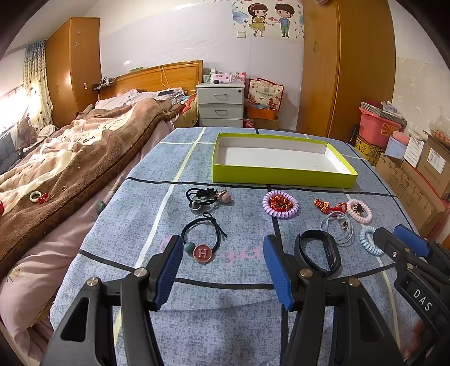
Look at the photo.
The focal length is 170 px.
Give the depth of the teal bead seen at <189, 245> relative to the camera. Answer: 18.0 cm
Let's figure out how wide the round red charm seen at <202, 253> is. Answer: 2.0 cm
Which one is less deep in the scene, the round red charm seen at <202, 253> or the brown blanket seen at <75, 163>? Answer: the round red charm
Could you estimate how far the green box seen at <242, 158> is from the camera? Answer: 34.5 cm
